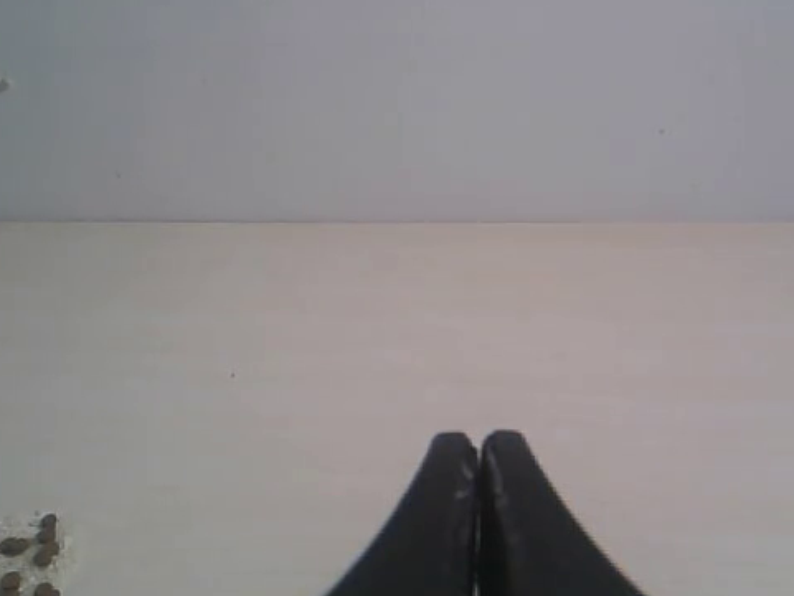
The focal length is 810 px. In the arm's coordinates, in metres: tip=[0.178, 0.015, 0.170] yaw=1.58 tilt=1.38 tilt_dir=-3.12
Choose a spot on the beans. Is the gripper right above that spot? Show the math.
Beans: pixel (9, 586)
Going straight down, the gripper lands: below the picture
Gap right in the picture ≈ -0.212 m
Gap up in the picture ≈ 0.149 m
Picture right, in the arm's axes = (cos(yaw), sin(yaw)) = (cos(1.58), sin(1.58)) = (-0.009, 1.000)
Picture up, in the arm's axes = (-sin(yaw), cos(yaw)) = (-1.000, -0.009)
Move = gap right × picture right + gap up × picture up = -0.212 × (-0.009, 1.000) + 0.149 × (-1.000, -0.009) = (-0.147, -0.213) m
Target = tip + move = (0.178, 0.015) + (-0.147, -0.213) = (0.031, -0.198) m
Length of the move = √((-0.147)² + (-0.213)²) = 0.259 m
Lined up (within 0.02 m)? 0.259 ≥ 0.02, so no
